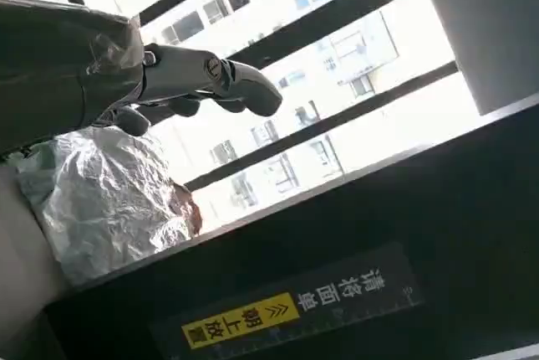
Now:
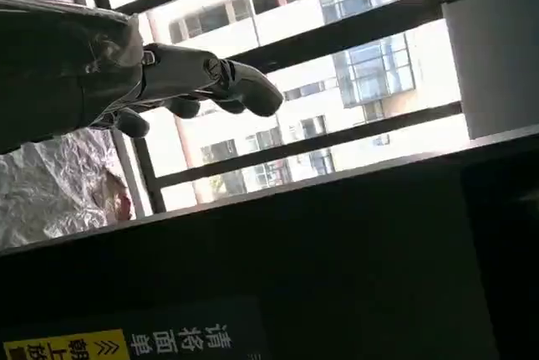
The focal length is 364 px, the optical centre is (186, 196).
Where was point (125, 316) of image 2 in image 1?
[289, 281]
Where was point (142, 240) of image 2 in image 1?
[298, 218]
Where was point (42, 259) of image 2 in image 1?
[210, 250]
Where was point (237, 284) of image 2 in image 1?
[383, 236]
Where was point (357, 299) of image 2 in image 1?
[480, 228]
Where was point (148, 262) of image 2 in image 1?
[305, 234]
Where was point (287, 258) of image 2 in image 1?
[420, 208]
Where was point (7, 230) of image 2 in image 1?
[124, 244]
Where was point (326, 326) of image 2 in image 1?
[459, 253]
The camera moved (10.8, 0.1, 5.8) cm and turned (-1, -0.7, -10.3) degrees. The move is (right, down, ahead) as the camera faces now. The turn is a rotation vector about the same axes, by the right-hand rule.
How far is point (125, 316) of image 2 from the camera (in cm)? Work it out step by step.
Match in image 1: (289, 281)
Lens distortion: small
With the camera's turn undone = (289, 281) rotated by (1, 0.7, 10.3) degrees = (277, 292)
Shift in x = 277 - 125 = 152 px
Pixels from centre = 277 - 186 = 91 px
Depth = (focal length * move right - pixels from centre * move ahead) / shift = (364 * 10.8 - 91 * 5.8) / 152 = (3931.2 - 527.8) / 152 = 3403.4 / 152 = 22.4 cm
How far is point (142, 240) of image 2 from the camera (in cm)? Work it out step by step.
Match in image 1: (298, 218)
Lens distortion: small
With the camera's turn undone = (298, 218) rotated by (1, 0.7, 10.3) degrees = (298, 232)
Shift in x = 298 - 142 = 156 px
Pixels from centre = 298 - 186 = 112 px
Depth = (focal length * move right - pixels from centre * move ahead) / shift = (364 * 10.8 - 112 * 5.8) / 156 = (3931.2 - 649.6) / 156 = 3281.6 / 156 = 21.0 cm
